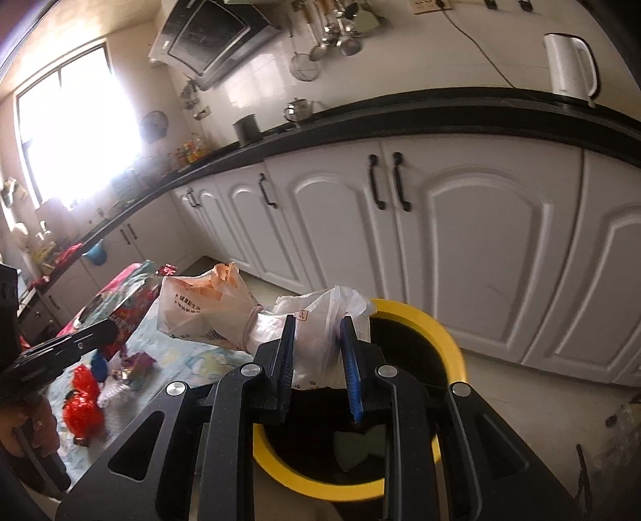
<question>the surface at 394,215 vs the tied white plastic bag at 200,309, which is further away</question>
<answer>It's the surface at 394,215.</answer>
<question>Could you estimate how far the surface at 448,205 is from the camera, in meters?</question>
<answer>About 0.423 m from the camera.</answer>
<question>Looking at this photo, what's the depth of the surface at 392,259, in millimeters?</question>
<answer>About 613 mm.</answer>
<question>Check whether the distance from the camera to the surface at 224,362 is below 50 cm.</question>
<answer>yep</answer>
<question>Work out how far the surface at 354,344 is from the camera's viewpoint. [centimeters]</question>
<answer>Close to 9.9 cm.</answer>
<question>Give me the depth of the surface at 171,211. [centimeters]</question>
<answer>I'd say 152.9 cm.</answer>
